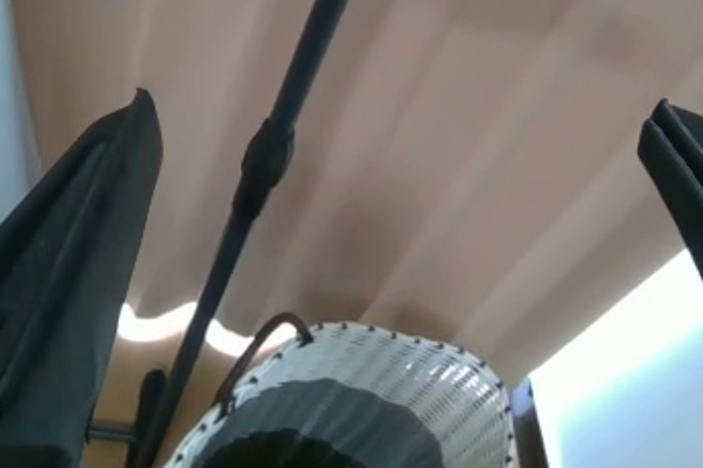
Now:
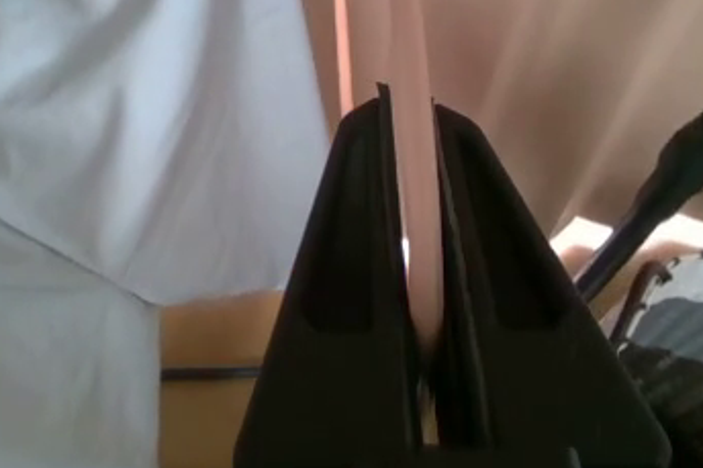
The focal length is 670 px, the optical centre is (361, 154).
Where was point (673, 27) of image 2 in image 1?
[366, 137]
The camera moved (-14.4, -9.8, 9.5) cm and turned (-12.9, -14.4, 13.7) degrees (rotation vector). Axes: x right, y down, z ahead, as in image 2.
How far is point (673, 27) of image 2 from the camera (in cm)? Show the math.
Match in image 1: (366, 137)
Lens distortion: small
Corrected for the turn = (366, 137) rotated by (12.9, 14.4, -13.7) degrees = (517, -42)
Parallax in x = 517 − 673 = -156 px
Pixels from centre = 517 − 361 = 156 px
Depth = (focal length × move right − pixels from centre × move ahead) ÷ parallax = (670 × (-14.4) − 156 × 9.5) ÷ (-156) = (-9648 − 1482) ÷ (-156) = -11130 ÷ (-156) = 71.3 cm
